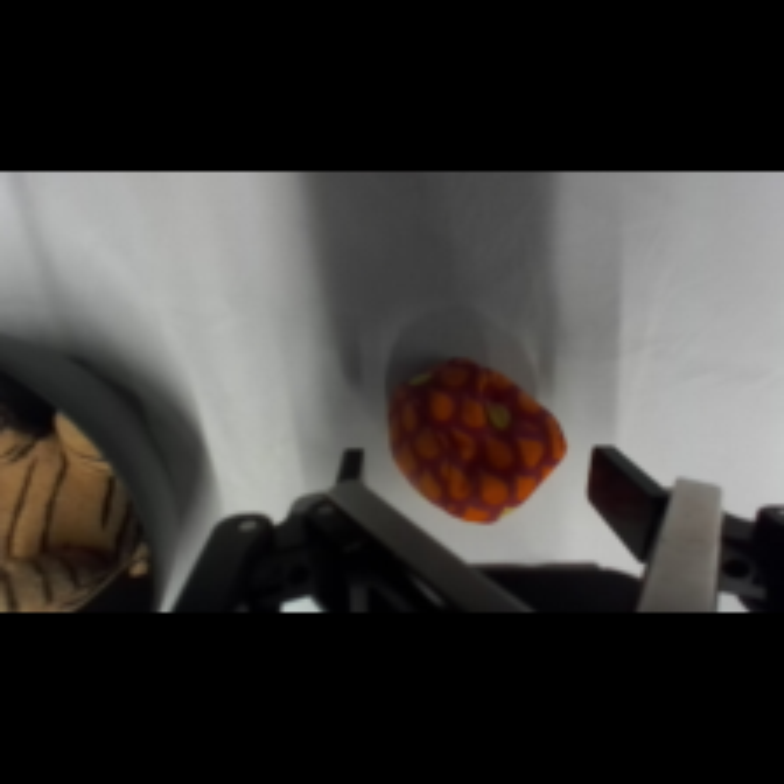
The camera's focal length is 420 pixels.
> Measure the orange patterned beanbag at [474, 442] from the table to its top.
5.2cm.
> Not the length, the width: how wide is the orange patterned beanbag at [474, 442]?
6.3cm.
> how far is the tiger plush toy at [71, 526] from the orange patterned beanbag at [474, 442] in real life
16.5cm.
